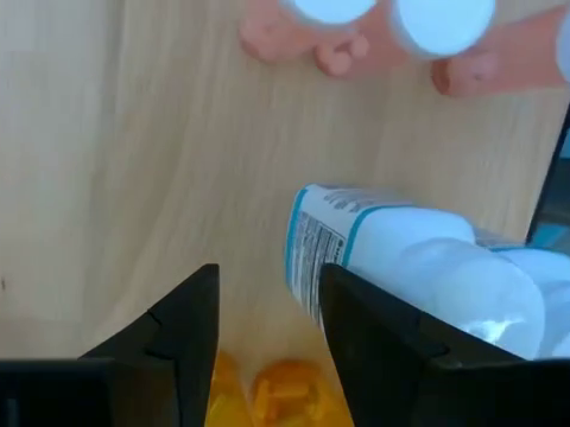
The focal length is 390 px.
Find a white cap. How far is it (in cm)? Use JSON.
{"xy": [438, 27], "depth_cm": 9.3}
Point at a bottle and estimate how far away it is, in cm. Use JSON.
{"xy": [544, 51], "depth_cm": 11.1}
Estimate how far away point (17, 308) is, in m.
0.20
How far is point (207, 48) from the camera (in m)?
0.14
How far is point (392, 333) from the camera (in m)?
0.07
